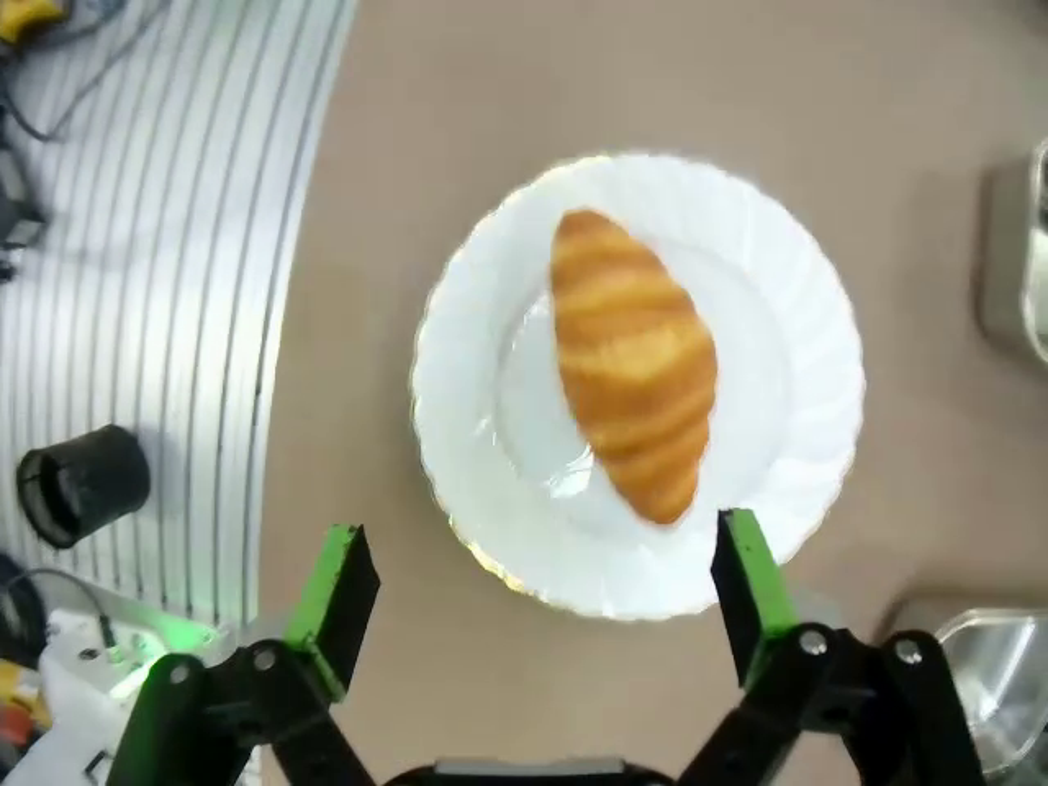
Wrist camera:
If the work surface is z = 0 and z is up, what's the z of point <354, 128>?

0.0 cm

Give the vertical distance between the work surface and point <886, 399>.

0.0 cm

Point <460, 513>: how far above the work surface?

1.6 cm

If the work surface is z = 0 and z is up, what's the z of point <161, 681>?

21.0 cm

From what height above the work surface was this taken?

28.3 cm

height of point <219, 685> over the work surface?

20.4 cm

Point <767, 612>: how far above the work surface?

19.0 cm

